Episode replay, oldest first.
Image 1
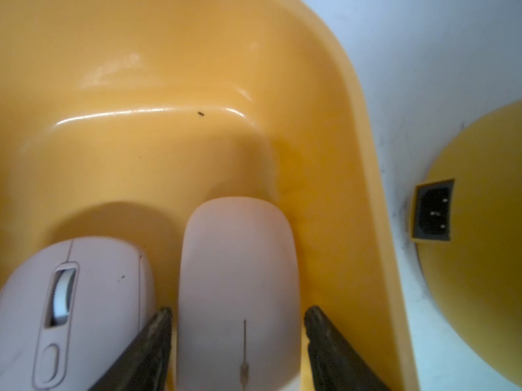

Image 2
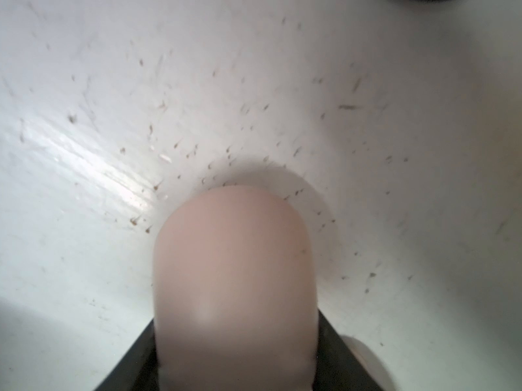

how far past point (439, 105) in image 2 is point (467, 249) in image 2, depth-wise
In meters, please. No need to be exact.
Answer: 0.03 m.
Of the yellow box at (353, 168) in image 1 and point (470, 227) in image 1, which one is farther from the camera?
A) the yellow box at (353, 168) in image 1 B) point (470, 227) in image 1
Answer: B) point (470, 227) in image 1
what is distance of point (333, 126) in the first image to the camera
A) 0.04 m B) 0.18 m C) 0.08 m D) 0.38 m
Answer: C) 0.08 m
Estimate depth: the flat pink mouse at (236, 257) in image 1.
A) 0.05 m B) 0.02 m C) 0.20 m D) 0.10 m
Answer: D) 0.10 m
